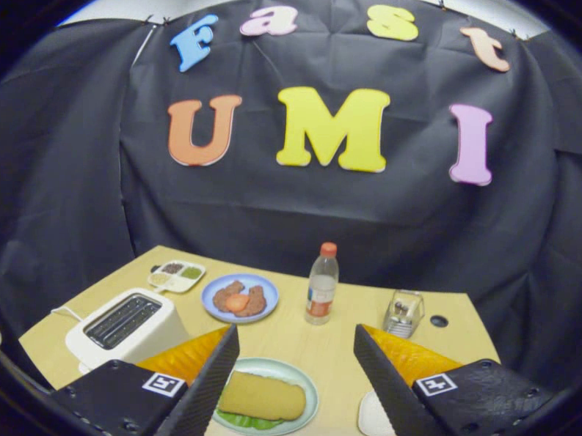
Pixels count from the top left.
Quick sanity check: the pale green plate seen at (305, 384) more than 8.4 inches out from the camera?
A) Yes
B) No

A

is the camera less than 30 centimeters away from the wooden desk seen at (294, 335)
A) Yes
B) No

B

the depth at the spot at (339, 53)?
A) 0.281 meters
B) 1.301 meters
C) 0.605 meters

C

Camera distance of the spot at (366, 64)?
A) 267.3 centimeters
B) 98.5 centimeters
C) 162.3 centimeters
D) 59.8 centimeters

D

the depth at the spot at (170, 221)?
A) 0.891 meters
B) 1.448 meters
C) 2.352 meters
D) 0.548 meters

A

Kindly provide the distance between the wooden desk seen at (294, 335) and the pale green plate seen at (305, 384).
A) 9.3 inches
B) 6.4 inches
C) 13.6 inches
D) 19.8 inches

B

